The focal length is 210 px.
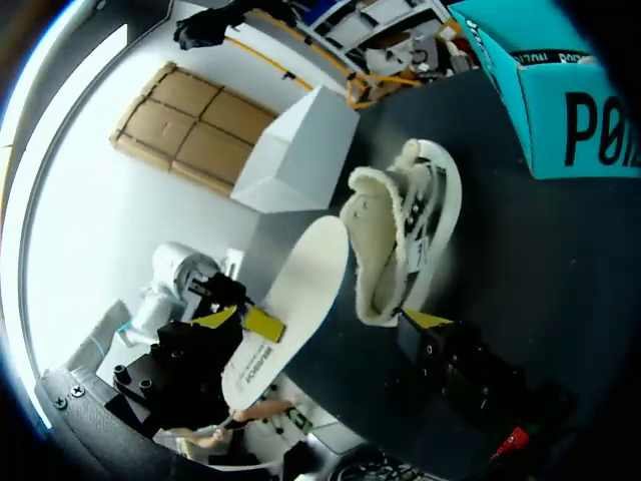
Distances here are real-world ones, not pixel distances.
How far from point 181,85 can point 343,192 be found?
65.00 inches

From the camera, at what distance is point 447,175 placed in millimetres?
219

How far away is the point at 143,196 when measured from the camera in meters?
1.072

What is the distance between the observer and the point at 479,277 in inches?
7.38

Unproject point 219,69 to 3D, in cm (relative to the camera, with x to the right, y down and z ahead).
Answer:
(-88.9, -148.9, 128.1)

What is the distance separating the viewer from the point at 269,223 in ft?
2.209

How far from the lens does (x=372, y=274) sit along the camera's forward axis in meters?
0.256

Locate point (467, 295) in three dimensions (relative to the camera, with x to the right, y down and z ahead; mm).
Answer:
(166, 65, 191)

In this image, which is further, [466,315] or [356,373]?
[356,373]

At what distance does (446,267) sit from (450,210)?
0.068m

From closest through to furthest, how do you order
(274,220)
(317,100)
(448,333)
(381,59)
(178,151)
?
(448,333) < (317,100) < (274,220) < (178,151) < (381,59)

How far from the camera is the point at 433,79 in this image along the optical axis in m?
1.078

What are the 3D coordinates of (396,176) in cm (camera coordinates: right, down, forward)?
(7.9, -6.4, 20.6)

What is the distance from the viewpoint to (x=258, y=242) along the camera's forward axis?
2.276 ft

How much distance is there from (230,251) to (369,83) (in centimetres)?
220.3

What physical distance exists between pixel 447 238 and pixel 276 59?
2285 mm

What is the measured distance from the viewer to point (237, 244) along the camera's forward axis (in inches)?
59.83

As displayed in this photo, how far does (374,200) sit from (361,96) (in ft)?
7.155

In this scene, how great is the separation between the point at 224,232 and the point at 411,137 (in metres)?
1.427

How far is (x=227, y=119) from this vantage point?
4.252 ft

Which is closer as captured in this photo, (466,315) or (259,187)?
(466,315)

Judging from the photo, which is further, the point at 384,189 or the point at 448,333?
the point at 384,189

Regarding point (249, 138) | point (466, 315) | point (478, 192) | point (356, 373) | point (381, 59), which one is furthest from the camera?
point (381, 59)
